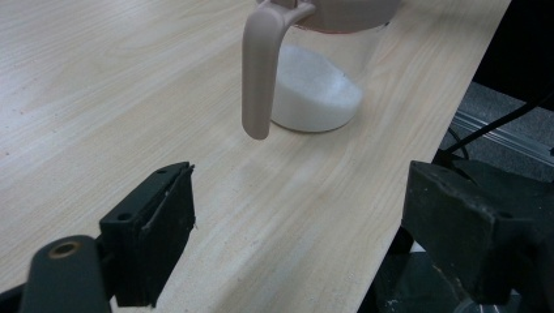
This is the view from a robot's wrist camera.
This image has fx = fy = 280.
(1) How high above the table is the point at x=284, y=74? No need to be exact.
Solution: 5 cm
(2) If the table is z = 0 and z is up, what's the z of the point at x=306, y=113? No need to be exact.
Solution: 2 cm
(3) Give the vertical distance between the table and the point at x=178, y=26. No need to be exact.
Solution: 0 cm
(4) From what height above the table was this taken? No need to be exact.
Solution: 15 cm
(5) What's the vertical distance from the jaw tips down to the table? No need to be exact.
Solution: 5 cm
